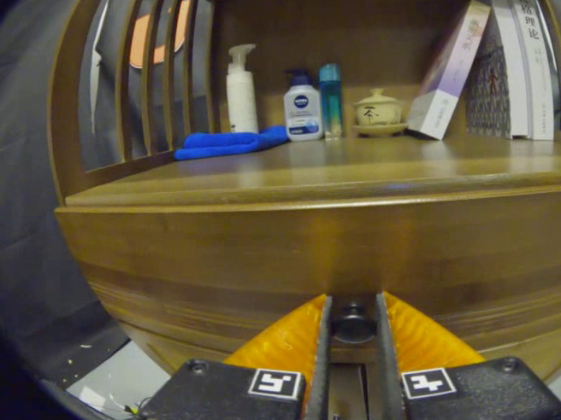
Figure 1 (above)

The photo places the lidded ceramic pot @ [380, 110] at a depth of 344 millimeters.
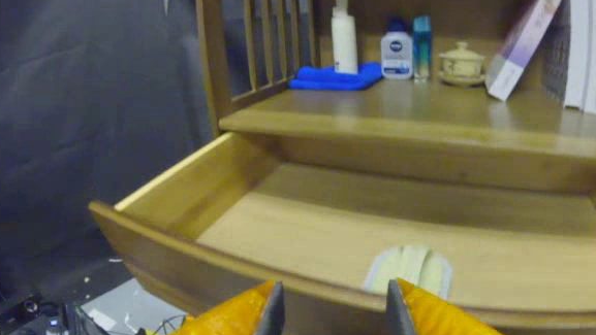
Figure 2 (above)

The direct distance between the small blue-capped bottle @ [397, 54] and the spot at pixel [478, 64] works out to 154 millimeters.
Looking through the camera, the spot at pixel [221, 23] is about 386 millimeters away.
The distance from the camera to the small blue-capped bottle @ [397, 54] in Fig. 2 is 561 millimeters.
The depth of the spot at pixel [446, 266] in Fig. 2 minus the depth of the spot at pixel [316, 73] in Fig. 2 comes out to -277 millimeters.
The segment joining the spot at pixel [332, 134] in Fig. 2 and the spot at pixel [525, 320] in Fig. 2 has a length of 278 millimeters.
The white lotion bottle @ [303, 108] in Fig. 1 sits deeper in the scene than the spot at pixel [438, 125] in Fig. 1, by 149 millimeters.
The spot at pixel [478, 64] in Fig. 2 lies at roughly 479 millimeters from the camera.
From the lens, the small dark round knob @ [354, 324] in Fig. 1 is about 126 millimeters away.
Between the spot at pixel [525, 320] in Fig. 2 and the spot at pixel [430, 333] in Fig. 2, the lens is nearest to the spot at pixel [430, 333] in Fig. 2.
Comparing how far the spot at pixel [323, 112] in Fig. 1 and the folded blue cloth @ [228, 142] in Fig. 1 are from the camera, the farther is the spot at pixel [323, 112] in Fig. 1.
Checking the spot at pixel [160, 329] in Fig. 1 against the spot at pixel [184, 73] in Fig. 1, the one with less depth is the spot at pixel [160, 329] in Fig. 1.
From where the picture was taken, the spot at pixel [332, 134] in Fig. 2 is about 352 millimeters away.
